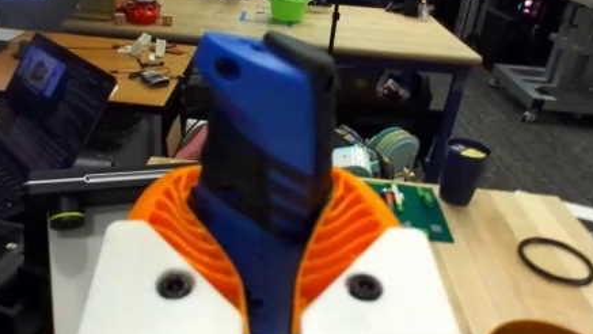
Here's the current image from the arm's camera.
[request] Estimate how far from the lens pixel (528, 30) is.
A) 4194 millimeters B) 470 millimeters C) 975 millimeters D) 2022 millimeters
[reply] A
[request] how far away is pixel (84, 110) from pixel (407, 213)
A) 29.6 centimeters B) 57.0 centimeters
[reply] B
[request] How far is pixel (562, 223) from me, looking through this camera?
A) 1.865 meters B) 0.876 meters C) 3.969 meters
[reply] B
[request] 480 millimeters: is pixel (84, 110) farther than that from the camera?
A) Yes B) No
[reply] A
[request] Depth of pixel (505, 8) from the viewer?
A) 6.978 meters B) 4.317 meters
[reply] B
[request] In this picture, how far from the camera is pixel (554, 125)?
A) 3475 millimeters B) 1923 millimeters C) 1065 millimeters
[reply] A
